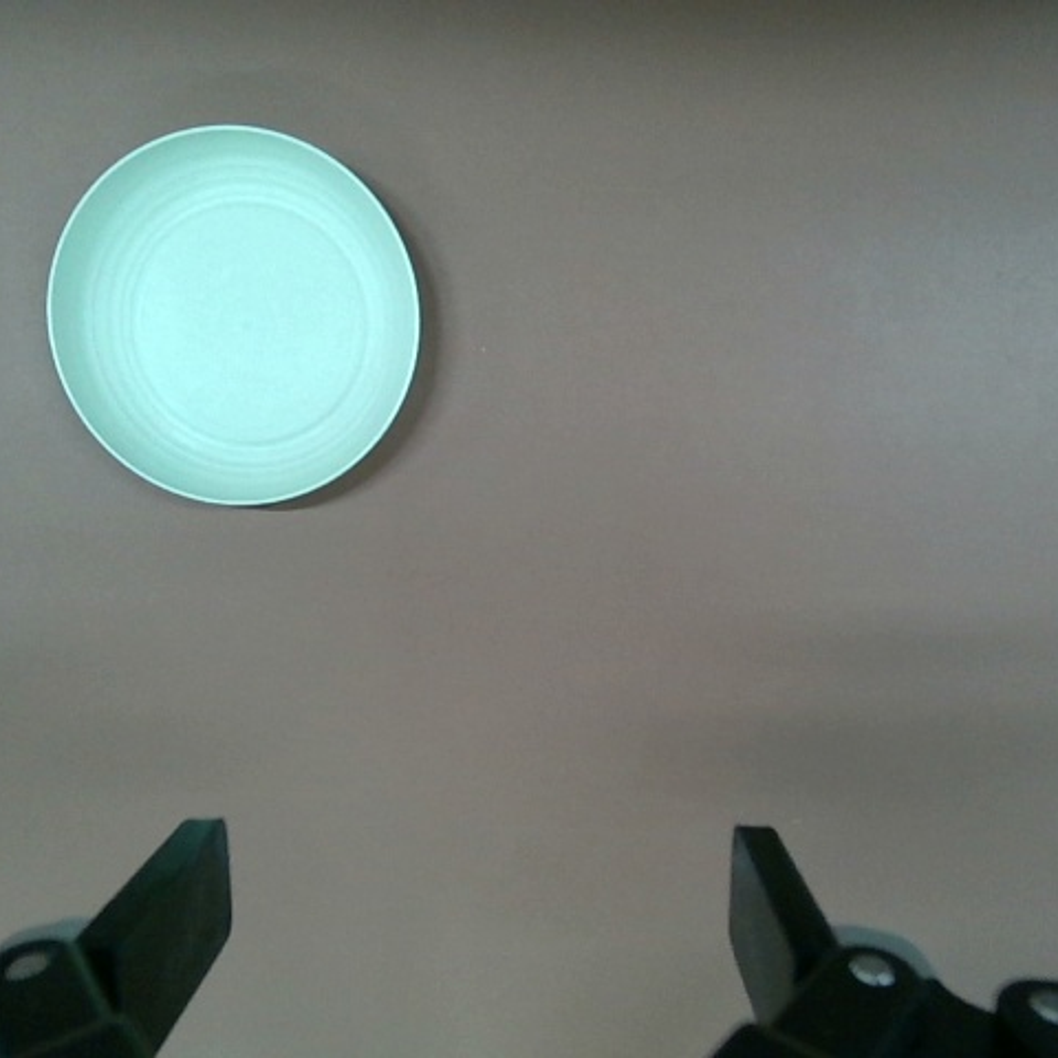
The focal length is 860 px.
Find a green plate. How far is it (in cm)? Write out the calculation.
Pixel: (232, 314)
Endpoints: (233, 126), (233, 505)
Size in the image = 505 - 126 = 379 px
Physical size: about 23.0 cm
Depth = focal length * physical size / size in the image = 860 * 23.0 / 379 = 52.2 cm
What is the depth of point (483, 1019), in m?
0.60
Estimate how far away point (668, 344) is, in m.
0.55
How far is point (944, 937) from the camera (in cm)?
59.6
